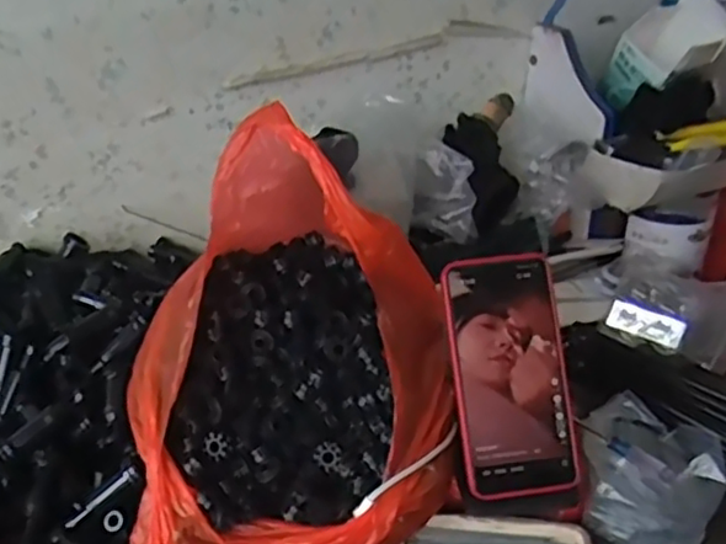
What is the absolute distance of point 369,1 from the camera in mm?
779

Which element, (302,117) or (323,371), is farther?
(302,117)

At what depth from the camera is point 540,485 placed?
20.53 inches

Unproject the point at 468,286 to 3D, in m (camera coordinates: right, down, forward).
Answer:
(0.073, 0.010, 0.536)

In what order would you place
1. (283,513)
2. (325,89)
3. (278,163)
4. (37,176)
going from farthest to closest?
(325,89)
(37,176)
(278,163)
(283,513)

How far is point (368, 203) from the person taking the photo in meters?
0.761

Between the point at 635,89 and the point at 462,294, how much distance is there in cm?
51.1

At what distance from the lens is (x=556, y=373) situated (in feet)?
1.741

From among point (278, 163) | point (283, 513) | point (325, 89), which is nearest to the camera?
point (283, 513)

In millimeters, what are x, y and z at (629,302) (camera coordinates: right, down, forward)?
(270, 31, 784)

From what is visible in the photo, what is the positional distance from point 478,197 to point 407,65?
0.172 metres

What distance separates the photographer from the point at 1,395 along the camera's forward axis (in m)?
0.577

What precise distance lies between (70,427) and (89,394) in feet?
0.090

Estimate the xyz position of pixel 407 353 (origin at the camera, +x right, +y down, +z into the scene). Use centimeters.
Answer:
(3.1, 5.7, 53.2)

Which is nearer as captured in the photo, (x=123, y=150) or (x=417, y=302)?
(x=417, y=302)

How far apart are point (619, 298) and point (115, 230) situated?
0.518 meters

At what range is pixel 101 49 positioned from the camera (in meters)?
0.672

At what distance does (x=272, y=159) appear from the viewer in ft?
1.800

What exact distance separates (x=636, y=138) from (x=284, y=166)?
0.483 metres

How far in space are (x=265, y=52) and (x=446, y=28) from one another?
0.218 metres

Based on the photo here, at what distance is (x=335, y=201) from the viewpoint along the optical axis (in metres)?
0.514

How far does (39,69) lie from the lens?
0.650 m
